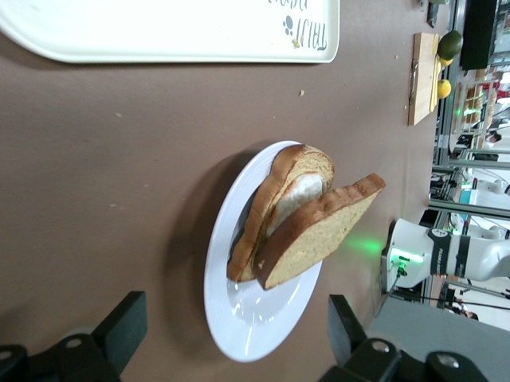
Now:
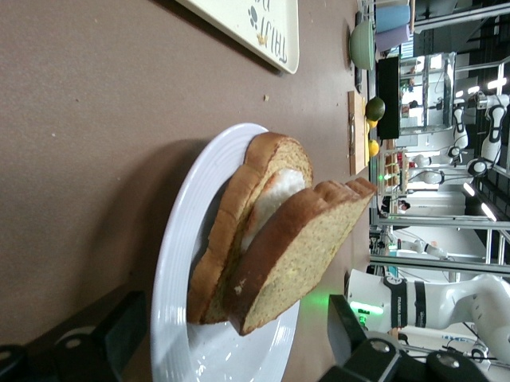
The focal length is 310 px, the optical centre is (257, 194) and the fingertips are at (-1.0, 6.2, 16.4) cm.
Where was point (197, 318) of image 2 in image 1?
[236, 279]
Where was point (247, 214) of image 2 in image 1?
[270, 212]
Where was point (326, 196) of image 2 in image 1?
[325, 206]
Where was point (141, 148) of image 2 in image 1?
[197, 174]
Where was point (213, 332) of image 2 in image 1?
[247, 285]
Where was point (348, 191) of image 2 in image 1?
[348, 198]
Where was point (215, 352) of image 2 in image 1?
[248, 298]
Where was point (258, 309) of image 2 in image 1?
[275, 276]
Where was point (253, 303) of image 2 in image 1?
[270, 274]
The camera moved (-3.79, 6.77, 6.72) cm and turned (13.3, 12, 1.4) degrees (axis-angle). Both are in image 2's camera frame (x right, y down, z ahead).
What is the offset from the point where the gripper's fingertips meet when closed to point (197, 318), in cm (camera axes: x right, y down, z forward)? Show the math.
In image 1: (236, 279)
Lens distortion: small
Corrected for the turn = (236, 279) rotated by (-13.3, -12, -1.4) degrees = (166, 370)
Disparity in y = 370 − 318 = 52 px
Pixels from centre = 370 − 194 = 176 px
Depth = (focal length × move down − pixels from centre × move ahead) / disparity = (310 × 6.77 − 176 × 6.72) / 52 = (2098.7 − 1182.72) / 52 = 915.98 / 52 = 17.6 cm
Right of the camera = (x − centre x) × depth / focal length = (197 − 257) × 17.6 / 310 = -3.4 cm
Down from the camera = (y − centre y) × depth / focal length = (318 − 194) × 17.6 / 310 = 7.0 cm
From the fingertips = (right, down, depth) − fingertips = (-3.4, 7.0, 17.6) − (-1.0, 6.2, 16.4) = (-2.4, 0.8, 1.2) cm
Between the fingers? maybe
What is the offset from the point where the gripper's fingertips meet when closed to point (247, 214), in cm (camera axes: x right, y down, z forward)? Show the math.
In image 1: (270, 212)
Lens distortion: small
Corrected for the turn = (270, 212) rotated by (-13.3, -12, -1.4) degrees = (205, 288)
Disparity in y = 288 − 214 = 74 px
Pixels from centre = 288 − 194 = 94 px
Depth = (focal length × move down − pixels from centre × move ahead) / disparity = (310 × 6.77 − 94 × 6.72) / 74 = (2098.7 − 631.68) / 74 = 1467.02 / 74 = 19.8 cm
Right of the camera = (x − centre x) × depth / focal length = (247 − 257) × 19.8 / 310 = -0.6 cm
Down from the camera = (y − centre y) × depth / focal length = (214 − 194) × 19.8 / 310 = 1.3 cm
From the fingertips = (right, down, depth) − fingertips = (-0.6, 1.3, 19.8) − (-1.0, 6.2, 16.4) = (0.4, -4.9, 3.4) cm
Between the fingers? no
